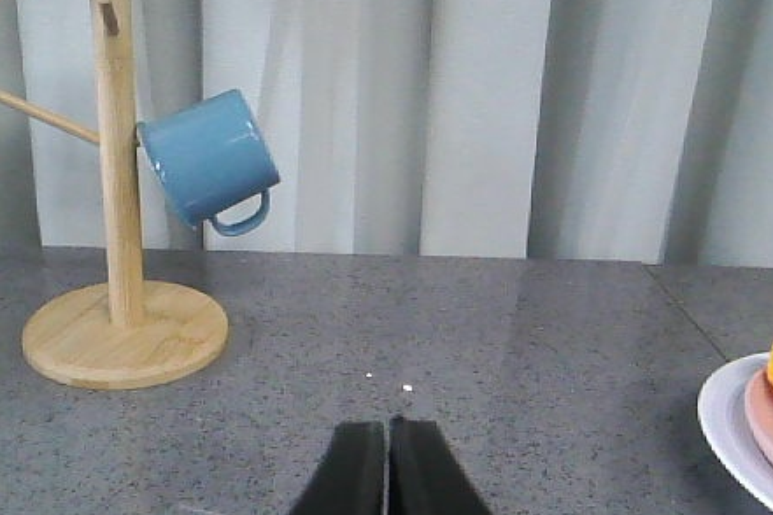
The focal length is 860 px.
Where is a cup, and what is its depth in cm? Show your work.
Location: (207, 151)
Edges: (166, 190), (265, 145)
Span in the image = √((265 - 166)² + (190 - 145)²) = 109 px
Physical span ≈ 6.5 cm
Depth = focal length × physical span / span in the image = 860 × 6.5 / 109 = 51.3 cm
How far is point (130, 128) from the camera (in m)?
0.53
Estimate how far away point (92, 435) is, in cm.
48.7
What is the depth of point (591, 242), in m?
0.77
